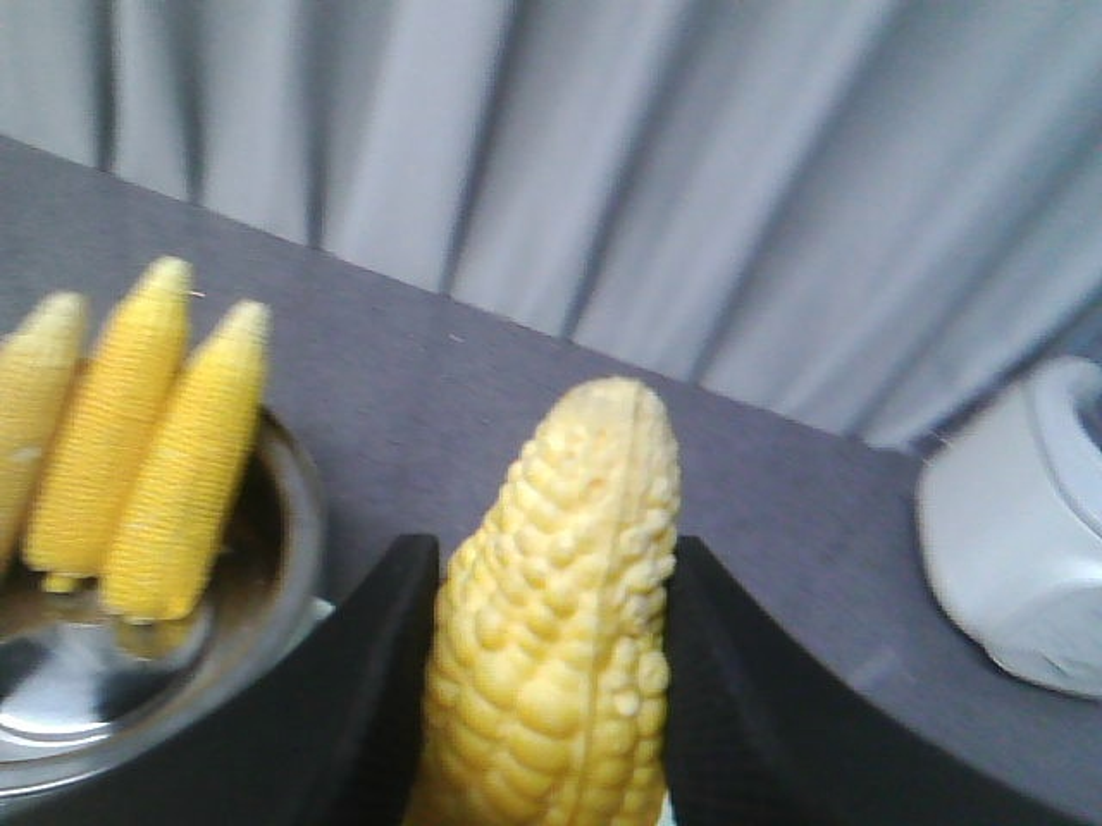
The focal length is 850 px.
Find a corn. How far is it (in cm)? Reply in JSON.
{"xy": [548, 671], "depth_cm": 8.9}
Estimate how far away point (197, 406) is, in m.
0.452
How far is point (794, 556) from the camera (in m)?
0.693
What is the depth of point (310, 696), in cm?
7.7
